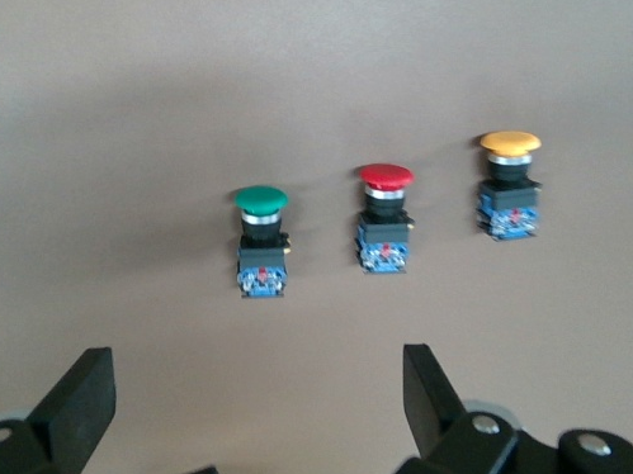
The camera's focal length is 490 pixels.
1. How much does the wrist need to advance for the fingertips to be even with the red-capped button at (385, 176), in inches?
8 inches
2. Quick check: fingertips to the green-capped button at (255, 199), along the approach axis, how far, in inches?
7 inches
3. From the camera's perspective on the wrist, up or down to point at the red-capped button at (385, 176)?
up
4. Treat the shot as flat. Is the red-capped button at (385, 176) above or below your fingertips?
above
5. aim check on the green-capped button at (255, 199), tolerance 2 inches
yes
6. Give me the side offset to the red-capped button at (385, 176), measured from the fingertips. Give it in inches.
right 3 inches
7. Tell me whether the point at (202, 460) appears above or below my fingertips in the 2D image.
below
